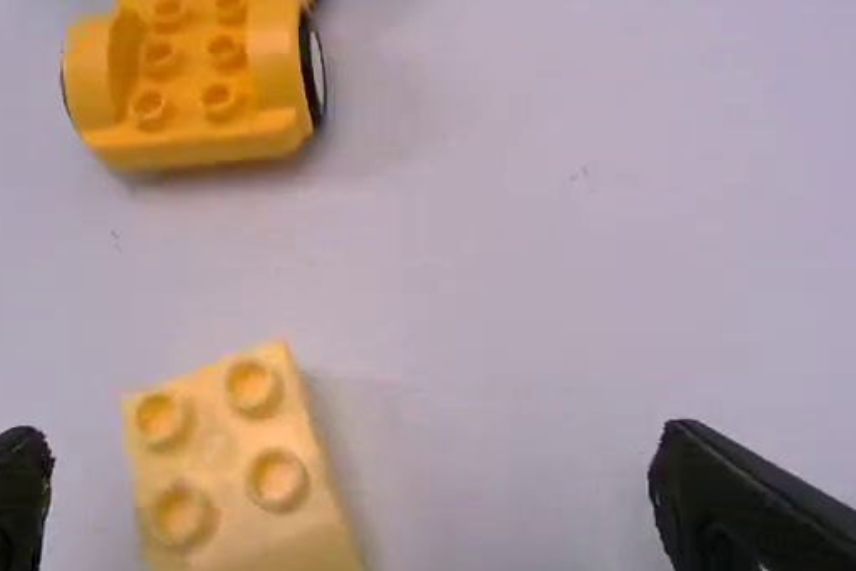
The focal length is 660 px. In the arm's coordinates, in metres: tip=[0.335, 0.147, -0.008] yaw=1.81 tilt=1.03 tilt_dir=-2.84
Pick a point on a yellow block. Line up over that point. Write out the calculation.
Yellow block: at (252, 525)
Spot straight below the gripper: (374, 502)
Offset right in the image ≈ -0.017 m
Offset up in the image ≈ -0.007 m
Image right, in the arm's axes = (cos(yaw), sin(yaw)) = (cos(1.81), sin(1.81)) = (-0.237, 0.972)
Image up, in the arm's axes = (-sin(yaw), cos(yaw)) = (-0.972, -0.237)
Move = offset right · image right + offset up · image up = -0.017 · (-0.237, 0.972) + (-0.007) · (-0.972, -0.237) = (0.011, -0.015) m
Goal = tip + move = (0.335, 0.147) + (0.011, -0.015) = (0.346, 0.132) m
Distance to move = √(0.011² + (-0.015)²) = 0.019 m
Lined up before the move (within 0.02 m)? 0.019 < 0.02, so yes
